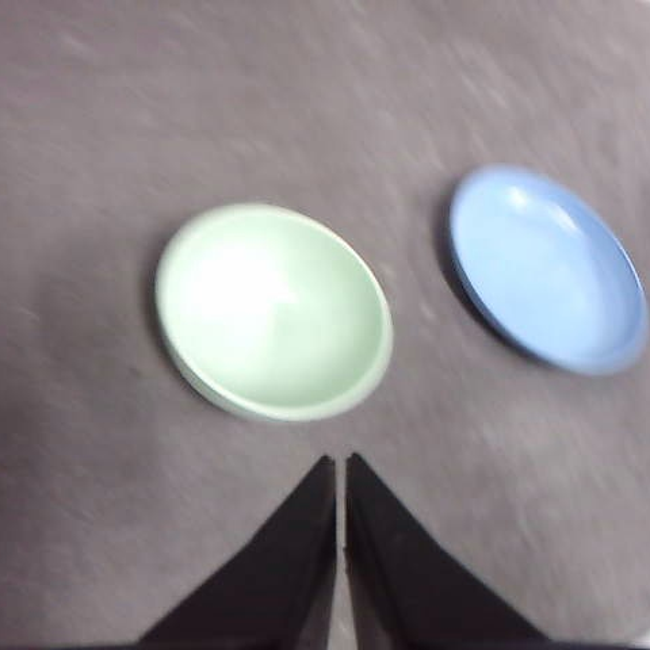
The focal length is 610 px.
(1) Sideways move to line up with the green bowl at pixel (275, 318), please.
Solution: 1.8 in left.
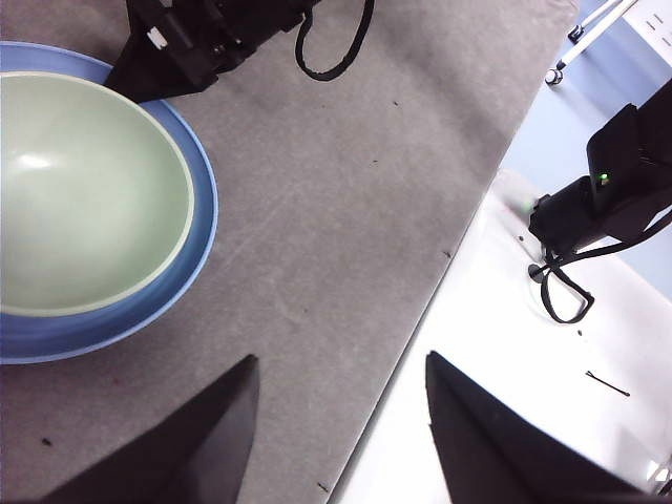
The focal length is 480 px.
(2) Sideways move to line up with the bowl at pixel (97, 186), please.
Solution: 6.3 in left.
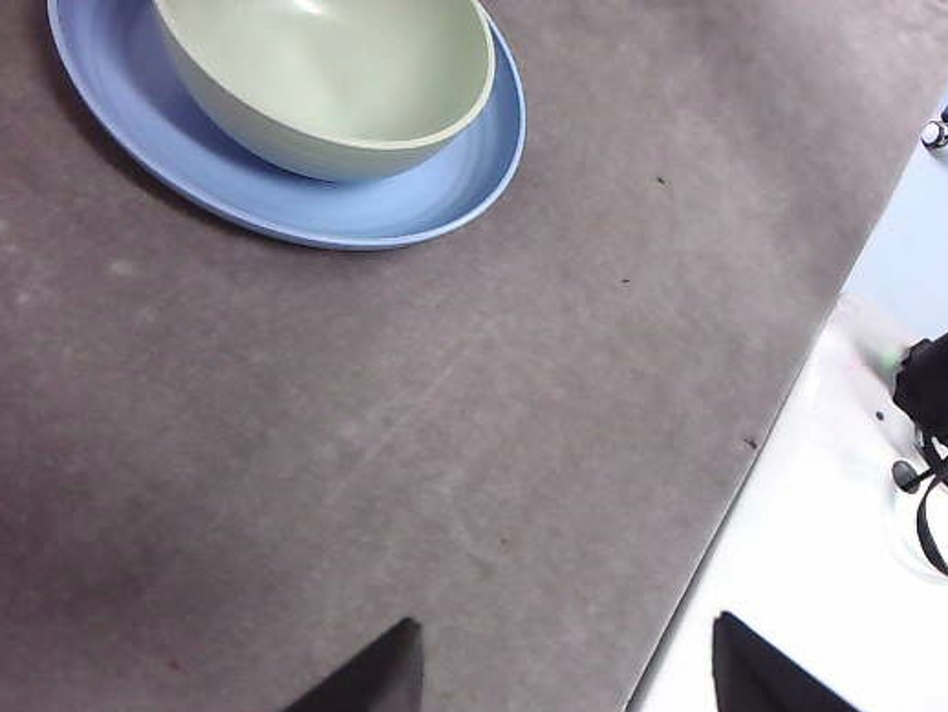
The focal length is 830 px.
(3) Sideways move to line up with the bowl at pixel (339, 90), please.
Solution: 4.4 in left.
